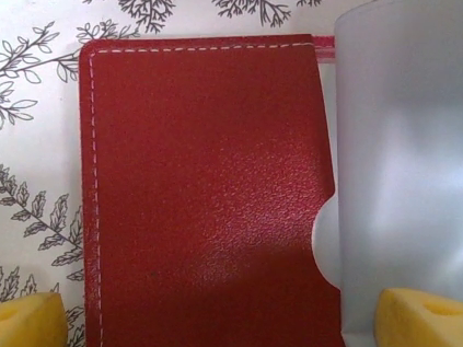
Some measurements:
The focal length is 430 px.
Looking at the frosted sleeve at x=429, y=142 and the card holder at x=200, y=220, the one closer to the robot's fingers is the card holder.
